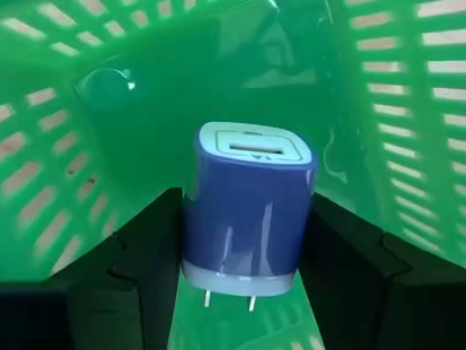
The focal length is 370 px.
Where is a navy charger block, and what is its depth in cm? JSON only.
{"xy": [247, 209], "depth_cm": 8.1}
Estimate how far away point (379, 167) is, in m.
0.133
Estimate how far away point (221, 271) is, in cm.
8.4
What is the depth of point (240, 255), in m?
0.083
